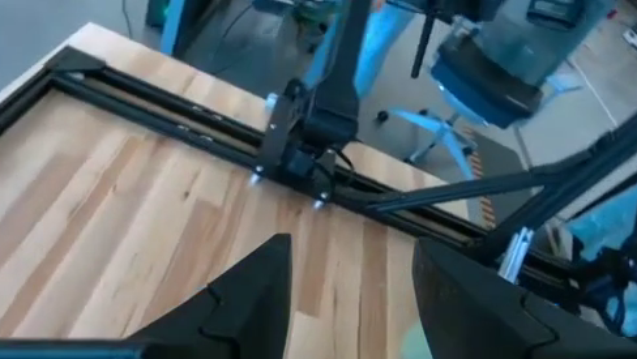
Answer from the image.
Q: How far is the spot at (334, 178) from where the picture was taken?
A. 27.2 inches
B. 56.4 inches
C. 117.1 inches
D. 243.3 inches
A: A. 27.2 inches
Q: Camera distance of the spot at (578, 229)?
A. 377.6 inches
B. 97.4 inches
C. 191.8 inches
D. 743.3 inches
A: B. 97.4 inches
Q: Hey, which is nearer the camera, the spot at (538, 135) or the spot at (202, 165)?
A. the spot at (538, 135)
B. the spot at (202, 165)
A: B. the spot at (202, 165)
